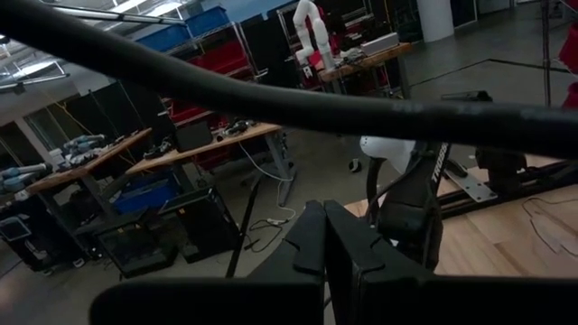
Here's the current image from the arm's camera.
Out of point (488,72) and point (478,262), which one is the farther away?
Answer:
Point (488,72)
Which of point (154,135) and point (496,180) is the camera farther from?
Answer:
Point (154,135)
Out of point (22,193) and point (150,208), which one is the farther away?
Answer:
Point (22,193)
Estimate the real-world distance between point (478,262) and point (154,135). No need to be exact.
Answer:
14 ft
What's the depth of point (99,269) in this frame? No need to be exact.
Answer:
10 ft
